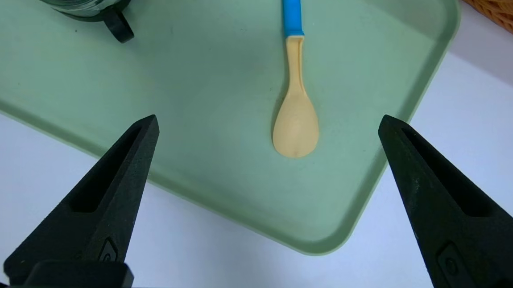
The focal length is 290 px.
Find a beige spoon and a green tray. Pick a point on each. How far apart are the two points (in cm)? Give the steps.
Beige spoon: pixel (296, 131), depth: about 24.9 cm
Green tray: pixel (45, 67), depth: about 24.1 cm
Gap in the image plane: about 21.9 cm
Depth gap = 24.9 - 24.1 = 0.8 cm
Straight-line distance = sqrt(gap in the image plane^2 + depth gap^2) = sqrt(21.9^2 + 0.8^2) = 21.9 cm
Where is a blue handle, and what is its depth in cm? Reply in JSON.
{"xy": [291, 12], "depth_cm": 24.1}
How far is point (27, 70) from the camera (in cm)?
24.0
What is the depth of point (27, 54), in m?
0.24
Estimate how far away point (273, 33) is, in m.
0.25
